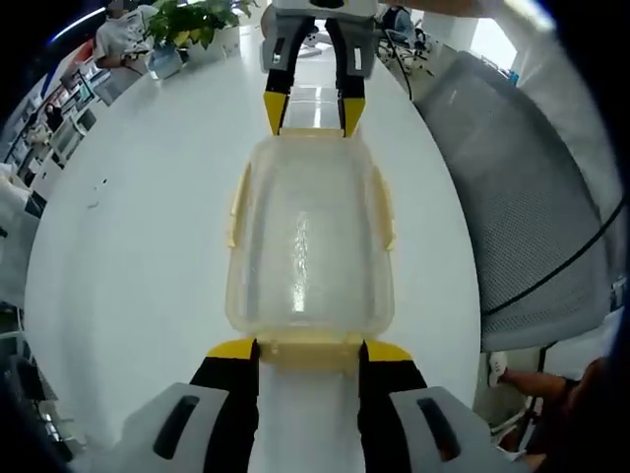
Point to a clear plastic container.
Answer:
(310, 236)

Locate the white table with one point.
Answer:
[128,217]

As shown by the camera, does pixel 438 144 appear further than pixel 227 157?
Yes

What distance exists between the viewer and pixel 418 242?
19.4 cm

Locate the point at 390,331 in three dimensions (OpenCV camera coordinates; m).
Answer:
(0.069, 0.077, 0.162)

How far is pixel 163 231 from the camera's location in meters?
0.196

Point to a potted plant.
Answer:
(187,15)

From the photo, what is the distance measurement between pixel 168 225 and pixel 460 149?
17.29 inches

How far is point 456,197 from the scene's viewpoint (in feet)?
0.726

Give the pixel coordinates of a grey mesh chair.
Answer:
(533, 196)

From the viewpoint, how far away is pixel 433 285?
0.584 feet

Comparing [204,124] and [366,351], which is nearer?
[366,351]

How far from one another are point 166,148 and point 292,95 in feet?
0.761

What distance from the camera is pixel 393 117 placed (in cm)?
27.8

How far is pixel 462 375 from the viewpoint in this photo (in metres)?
0.141

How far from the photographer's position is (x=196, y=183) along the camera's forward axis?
0.220 metres

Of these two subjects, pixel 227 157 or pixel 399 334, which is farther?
pixel 227 157

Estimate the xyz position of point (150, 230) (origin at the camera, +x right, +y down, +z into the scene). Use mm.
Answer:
(-197, -16, 197)

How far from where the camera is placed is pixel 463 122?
0.235m

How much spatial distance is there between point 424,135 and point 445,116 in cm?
8.2

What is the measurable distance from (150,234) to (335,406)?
0.878 ft
